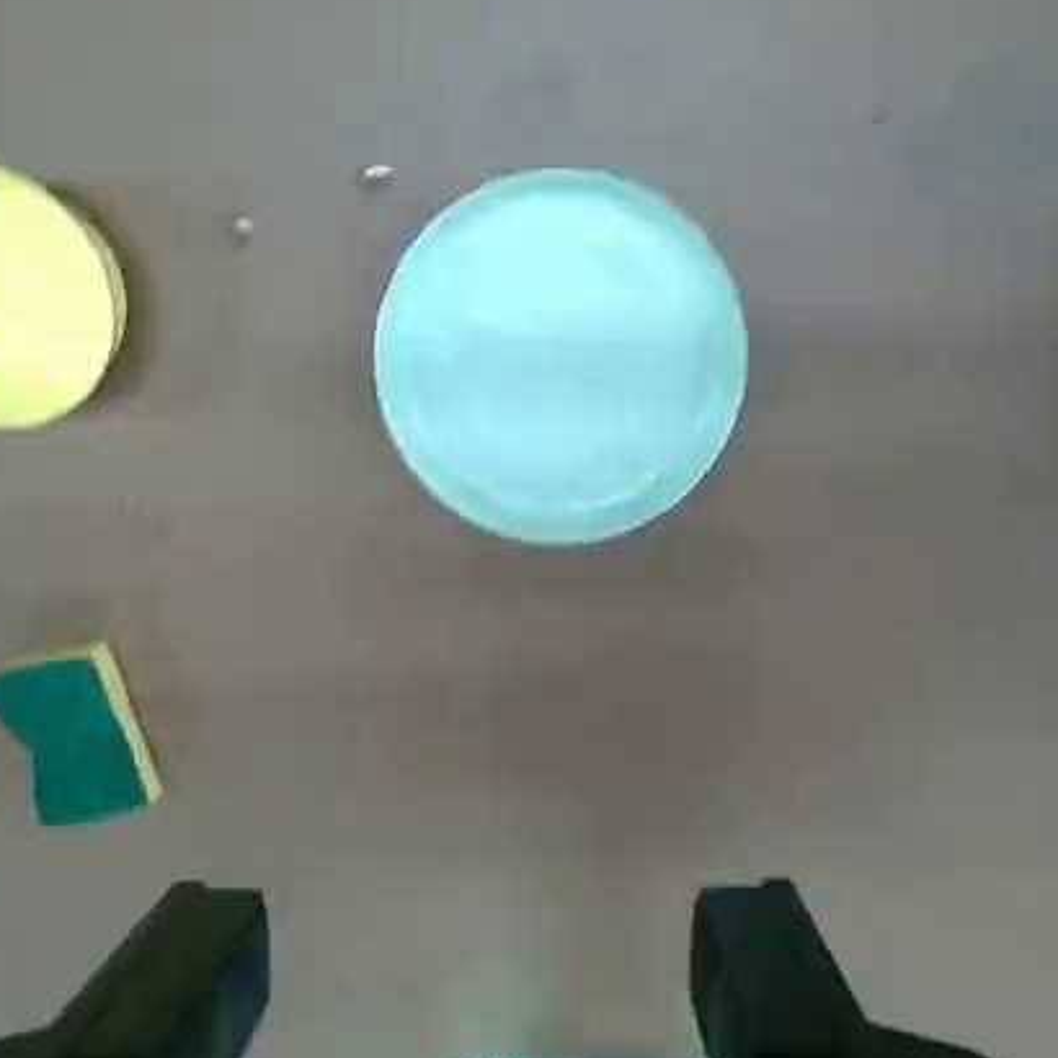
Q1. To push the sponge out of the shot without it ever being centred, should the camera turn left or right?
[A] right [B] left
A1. A

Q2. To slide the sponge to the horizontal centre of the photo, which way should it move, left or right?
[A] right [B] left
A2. A

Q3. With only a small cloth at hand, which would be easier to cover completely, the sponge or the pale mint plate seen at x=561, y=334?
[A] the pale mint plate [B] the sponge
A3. B

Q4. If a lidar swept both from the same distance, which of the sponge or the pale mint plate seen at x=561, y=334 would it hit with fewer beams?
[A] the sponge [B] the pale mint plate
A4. A

